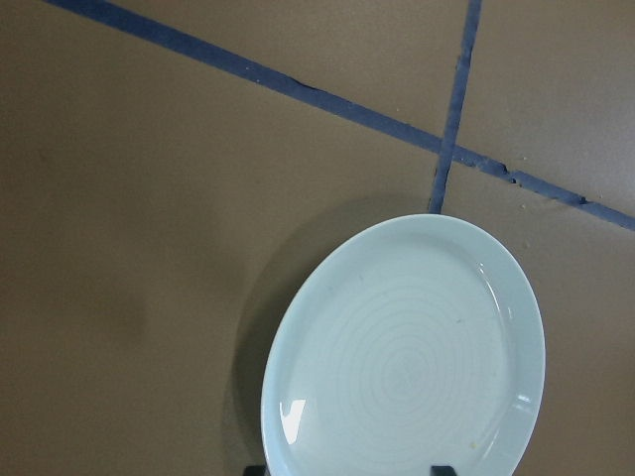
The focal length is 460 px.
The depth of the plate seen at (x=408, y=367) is 27.2 cm.
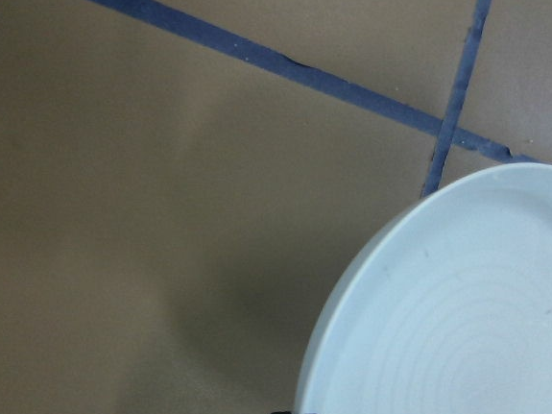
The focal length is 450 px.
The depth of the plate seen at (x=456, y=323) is 18.8 cm.
